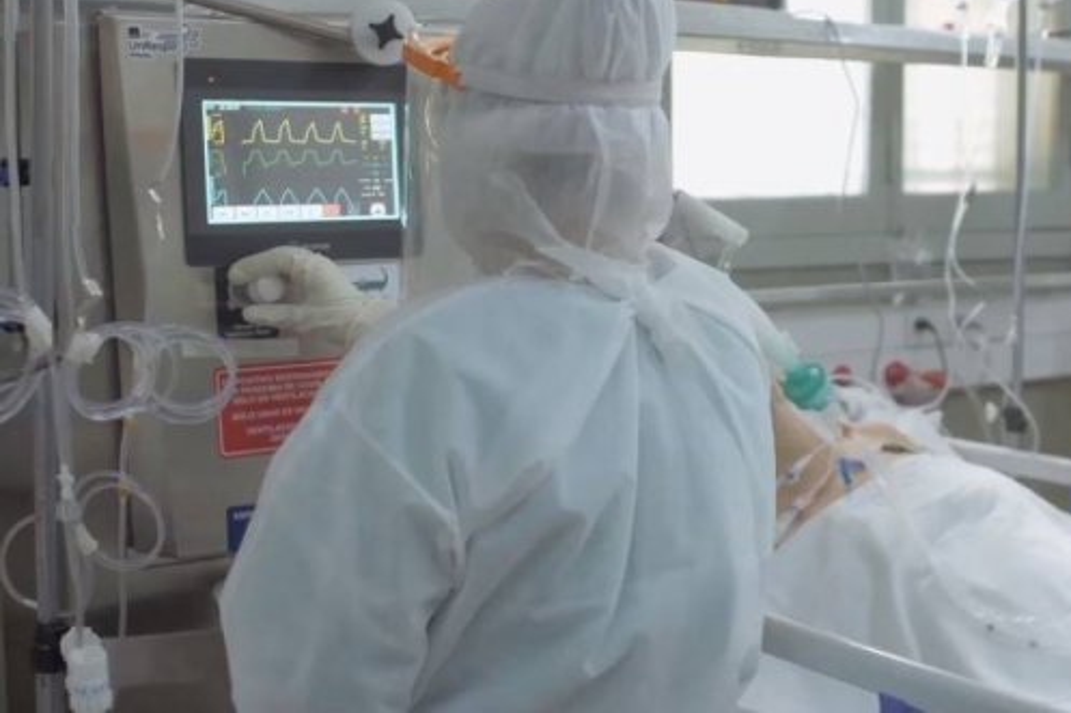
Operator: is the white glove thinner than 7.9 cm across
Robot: No.
